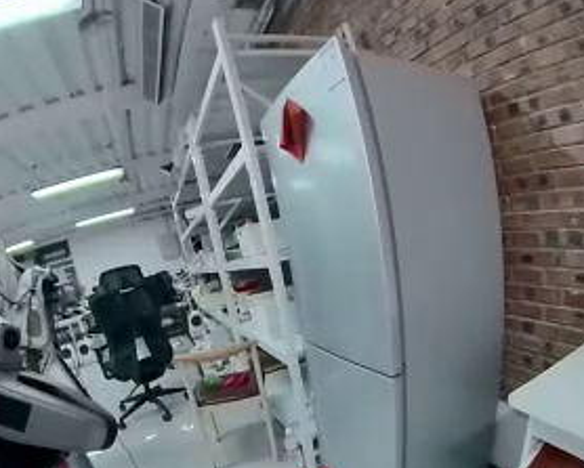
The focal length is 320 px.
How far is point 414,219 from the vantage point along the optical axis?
0.909 m

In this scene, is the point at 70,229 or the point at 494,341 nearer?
the point at 494,341

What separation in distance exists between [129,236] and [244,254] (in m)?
3.822

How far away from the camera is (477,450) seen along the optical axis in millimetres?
1062

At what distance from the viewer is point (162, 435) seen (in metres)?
1.805

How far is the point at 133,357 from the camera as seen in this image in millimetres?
2039

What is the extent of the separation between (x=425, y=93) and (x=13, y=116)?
3691 millimetres

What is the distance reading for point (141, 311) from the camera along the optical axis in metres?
2.168

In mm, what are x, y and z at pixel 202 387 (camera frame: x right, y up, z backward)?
(-481, -828, -1555)

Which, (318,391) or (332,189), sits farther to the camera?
(318,391)

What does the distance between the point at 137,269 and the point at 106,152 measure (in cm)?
316.5

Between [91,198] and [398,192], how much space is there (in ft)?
16.392

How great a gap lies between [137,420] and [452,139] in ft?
8.799

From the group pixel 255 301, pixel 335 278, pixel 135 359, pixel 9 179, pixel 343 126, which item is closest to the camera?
pixel 343 126

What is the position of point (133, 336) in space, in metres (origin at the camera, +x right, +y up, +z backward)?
(-1.183, -0.723, -2.099)

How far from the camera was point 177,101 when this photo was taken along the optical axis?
3.277 meters

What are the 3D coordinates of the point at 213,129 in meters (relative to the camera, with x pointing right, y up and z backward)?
(-0.497, 0.713, -2.146)

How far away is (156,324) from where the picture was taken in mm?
2247

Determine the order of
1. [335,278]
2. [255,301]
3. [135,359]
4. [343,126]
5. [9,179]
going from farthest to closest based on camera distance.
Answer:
[9,179], [135,359], [255,301], [335,278], [343,126]

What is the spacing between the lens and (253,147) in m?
1.366

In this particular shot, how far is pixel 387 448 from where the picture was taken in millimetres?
869

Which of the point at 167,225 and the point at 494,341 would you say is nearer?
the point at 494,341

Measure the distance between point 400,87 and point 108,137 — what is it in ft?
14.206
